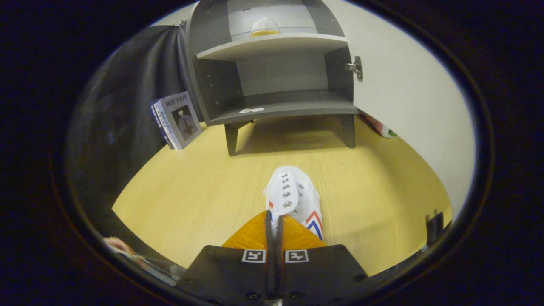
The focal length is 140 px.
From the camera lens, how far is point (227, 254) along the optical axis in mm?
60

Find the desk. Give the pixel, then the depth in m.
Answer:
[191, 191], 0.276 m

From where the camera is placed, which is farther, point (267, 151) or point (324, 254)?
point (267, 151)

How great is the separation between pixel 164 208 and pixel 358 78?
21.15 inches

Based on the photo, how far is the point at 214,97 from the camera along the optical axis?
30.2cm

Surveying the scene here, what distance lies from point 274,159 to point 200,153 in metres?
0.272

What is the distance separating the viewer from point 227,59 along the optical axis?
0.315 m

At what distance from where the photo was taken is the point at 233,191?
259 mm

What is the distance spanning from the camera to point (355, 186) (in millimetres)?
216

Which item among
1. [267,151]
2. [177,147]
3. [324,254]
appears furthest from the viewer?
[177,147]

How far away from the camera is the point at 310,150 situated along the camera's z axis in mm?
329

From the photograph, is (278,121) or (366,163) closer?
(366,163)

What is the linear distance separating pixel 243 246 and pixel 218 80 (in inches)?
16.45

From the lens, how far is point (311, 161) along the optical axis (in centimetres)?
29.5

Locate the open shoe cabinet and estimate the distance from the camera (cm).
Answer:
[276, 80], 46.7 cm

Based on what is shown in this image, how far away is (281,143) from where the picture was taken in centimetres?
37.6

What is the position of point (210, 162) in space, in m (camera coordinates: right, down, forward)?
(-0.185, 0.014, 0.362)

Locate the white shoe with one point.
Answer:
(293,197)

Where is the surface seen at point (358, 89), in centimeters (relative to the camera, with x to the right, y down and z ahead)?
(16.2, -15.6, 20.4)

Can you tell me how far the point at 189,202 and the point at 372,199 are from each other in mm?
358
